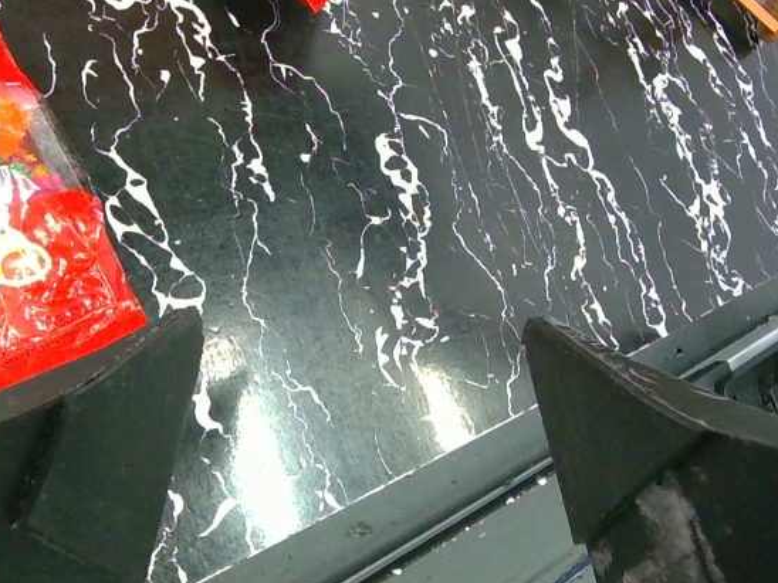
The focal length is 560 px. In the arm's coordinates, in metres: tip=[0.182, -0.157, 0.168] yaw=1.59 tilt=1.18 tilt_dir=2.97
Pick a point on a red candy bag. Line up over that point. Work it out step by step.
Red candy bag: pixel (23, 288)
Spot straight below the gripper: (236, 361)
Gap right in the picture ≈ -0.094 m
Gap up in the picture ≈ 0.018 m
Picture right, in the arm's axes = (cos(yaw), sin(yaw)) = (cos(1.59), sin(1.59)) = (-0.019, 1.000)
Picture up, in the arm's axes = (-sin(yaw), cos(yaw)) = (-1.000, -0.019)
Move = gap right × picture right + gap up × picture up = -0.094 × (-0.019, 1.000) + 0.018 × (-1.000, -0.019) = (-0.016, -0.094) m
Goal = tip + move = (0.182, -0.157) + (-0.016, -0.094) = (0.166, -0.251) m
Length of the move = √((-0.016)² + (-0.094)²) = 0.095 m
Lined up to begin with (within 0.02 m)? 0.095 ≥ 0.02, so no
